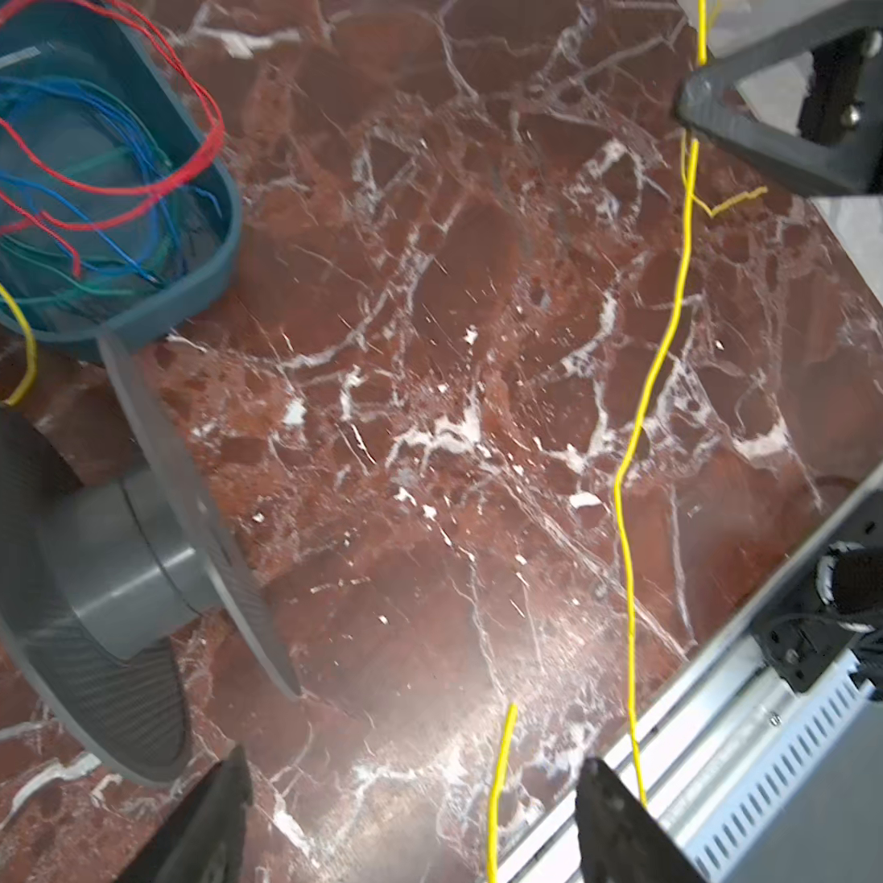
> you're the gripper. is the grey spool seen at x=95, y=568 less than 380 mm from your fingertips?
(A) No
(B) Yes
(B)
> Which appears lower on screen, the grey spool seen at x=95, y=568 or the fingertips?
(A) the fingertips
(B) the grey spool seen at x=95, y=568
(A)
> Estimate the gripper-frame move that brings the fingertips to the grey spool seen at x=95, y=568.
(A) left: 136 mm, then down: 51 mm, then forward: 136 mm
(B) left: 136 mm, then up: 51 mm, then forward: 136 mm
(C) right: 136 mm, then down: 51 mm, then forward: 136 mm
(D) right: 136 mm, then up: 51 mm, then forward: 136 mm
(A)
